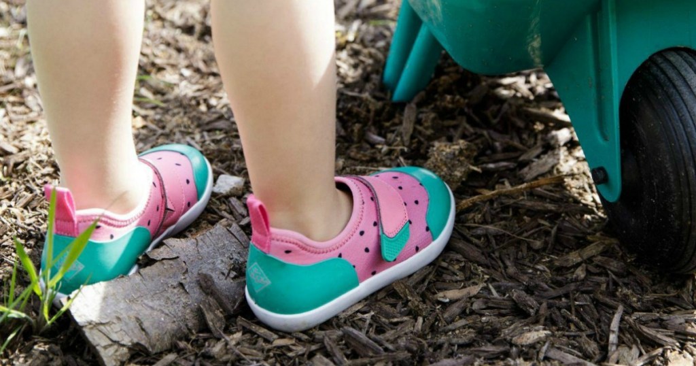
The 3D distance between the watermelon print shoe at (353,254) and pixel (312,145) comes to 8.9cm.
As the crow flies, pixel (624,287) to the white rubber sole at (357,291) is 17.9cm.
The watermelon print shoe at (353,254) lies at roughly 65.9cm from the camera.
